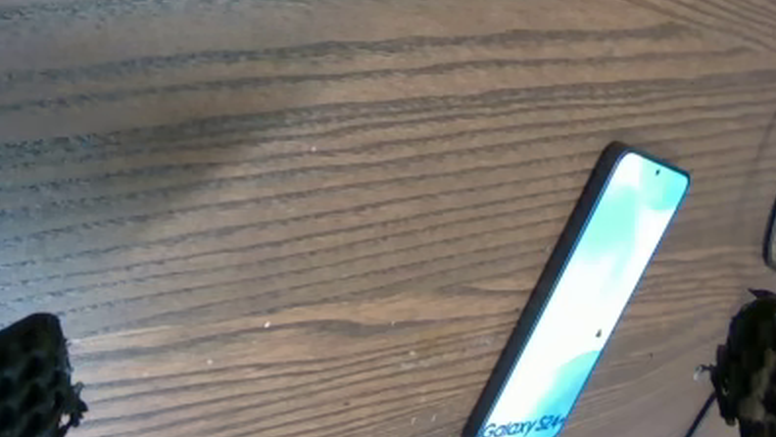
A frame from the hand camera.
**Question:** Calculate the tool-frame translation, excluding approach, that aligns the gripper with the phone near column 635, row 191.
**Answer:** 11.3 cm right, 7.8 cm down

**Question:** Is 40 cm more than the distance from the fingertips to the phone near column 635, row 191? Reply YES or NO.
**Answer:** YES

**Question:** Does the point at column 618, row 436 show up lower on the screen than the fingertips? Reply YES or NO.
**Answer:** YES

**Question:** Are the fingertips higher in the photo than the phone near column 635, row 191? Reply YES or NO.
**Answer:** NO

